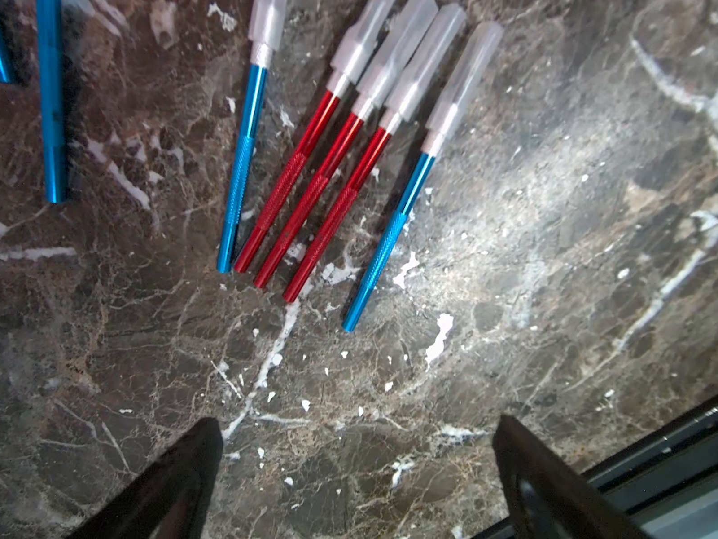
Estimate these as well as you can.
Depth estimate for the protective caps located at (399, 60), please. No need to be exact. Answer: Somewhere near 12 cm.
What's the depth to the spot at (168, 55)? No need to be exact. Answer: I'd estimate 13 cm.
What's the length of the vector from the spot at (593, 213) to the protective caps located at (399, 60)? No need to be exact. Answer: 11 cm
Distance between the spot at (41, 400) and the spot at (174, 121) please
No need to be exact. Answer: They're about 22 cm apart.
